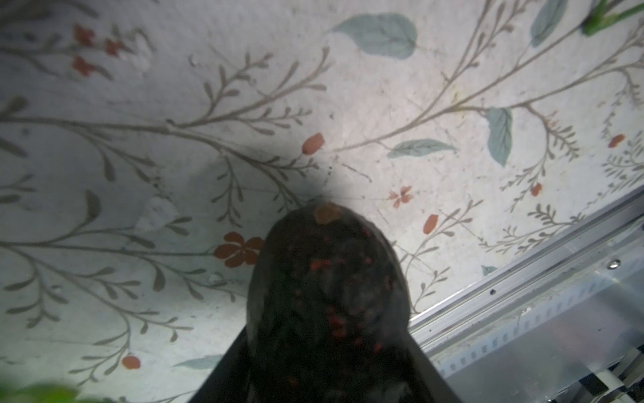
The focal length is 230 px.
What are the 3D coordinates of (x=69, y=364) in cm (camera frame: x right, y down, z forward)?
(-10.8, 6.5, 9.6)

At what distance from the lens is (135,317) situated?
0.304 feet

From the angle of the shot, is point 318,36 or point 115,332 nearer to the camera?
point 318,36

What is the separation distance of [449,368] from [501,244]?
14.6 centimetres

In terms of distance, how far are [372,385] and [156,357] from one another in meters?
0.11

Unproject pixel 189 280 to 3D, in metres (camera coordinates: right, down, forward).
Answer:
(-0.054, 0.030, 0.091)

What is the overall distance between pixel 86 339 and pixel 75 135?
82mm

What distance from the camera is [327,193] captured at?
0.09 metres

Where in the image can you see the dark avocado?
(324, 272)

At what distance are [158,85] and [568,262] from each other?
266 mm

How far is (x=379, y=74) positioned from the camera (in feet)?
0.23

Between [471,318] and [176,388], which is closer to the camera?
[176,388]

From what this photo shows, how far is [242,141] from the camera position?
7.1 centimetres

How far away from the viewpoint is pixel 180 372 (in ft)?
0.39

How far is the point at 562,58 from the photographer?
8.4 centimetres

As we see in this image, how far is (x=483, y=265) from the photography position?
0.14 meters

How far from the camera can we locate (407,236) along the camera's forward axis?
110 mm

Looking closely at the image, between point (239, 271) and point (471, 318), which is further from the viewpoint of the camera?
point (471, 318)
